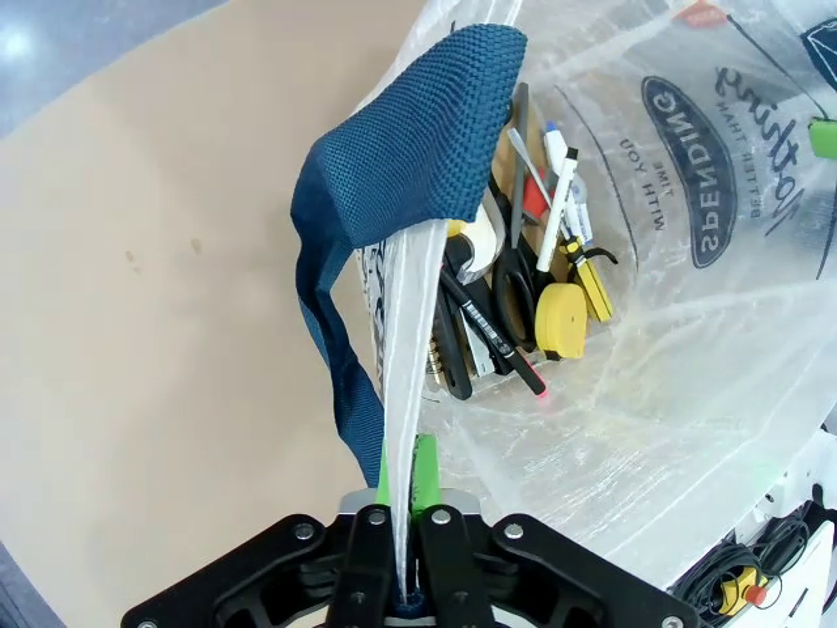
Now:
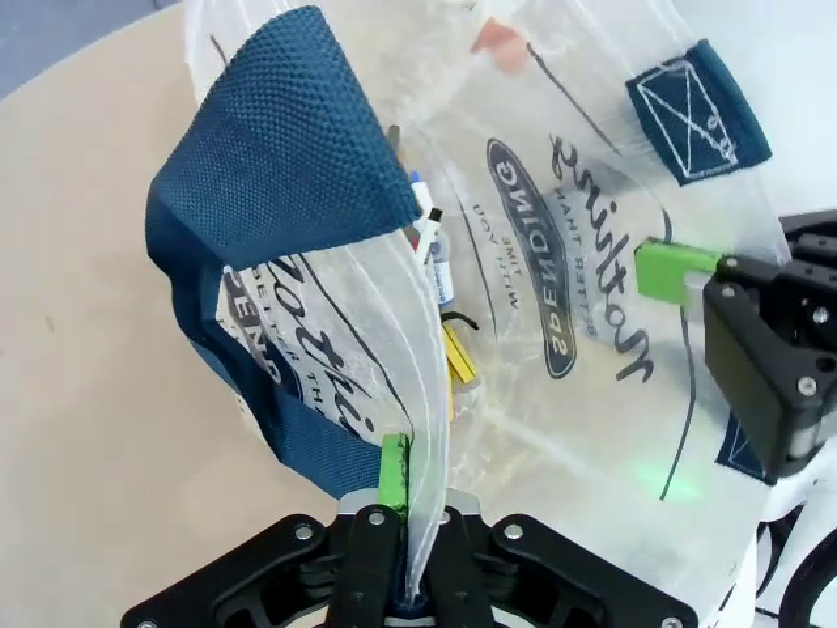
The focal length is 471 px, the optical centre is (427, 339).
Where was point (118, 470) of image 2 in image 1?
[244, 385]
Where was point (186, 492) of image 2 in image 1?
[311, 412]
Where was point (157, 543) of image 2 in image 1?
[273, 463]
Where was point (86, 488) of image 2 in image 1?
[208, 402]
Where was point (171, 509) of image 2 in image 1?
[294, 429]
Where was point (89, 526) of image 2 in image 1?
[204, 441]
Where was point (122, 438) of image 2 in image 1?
[253, 354]
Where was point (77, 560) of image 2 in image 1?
[184, 477]
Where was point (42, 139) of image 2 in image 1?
[192, 70]
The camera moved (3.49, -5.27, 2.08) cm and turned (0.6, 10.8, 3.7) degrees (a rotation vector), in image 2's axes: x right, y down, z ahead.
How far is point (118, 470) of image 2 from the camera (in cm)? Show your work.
Match in image 1: (244, 385)
Lens distortion: too large to triangulate
Estimated depth ≈ 32.2 cm
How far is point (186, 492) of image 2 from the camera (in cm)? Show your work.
Match in image 1: (311, 412)
Lens distortion: too large to triangulate
Estimated depth ≈ 34.8 cm
